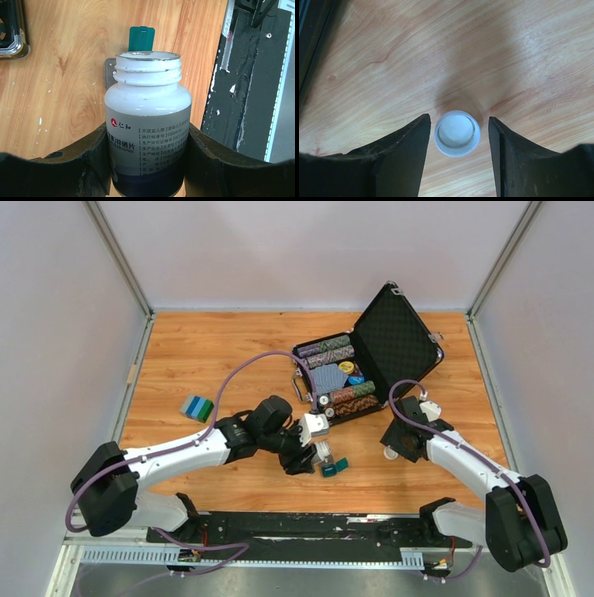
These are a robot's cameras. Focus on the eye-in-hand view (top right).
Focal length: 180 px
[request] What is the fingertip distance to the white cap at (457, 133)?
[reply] 12 mm
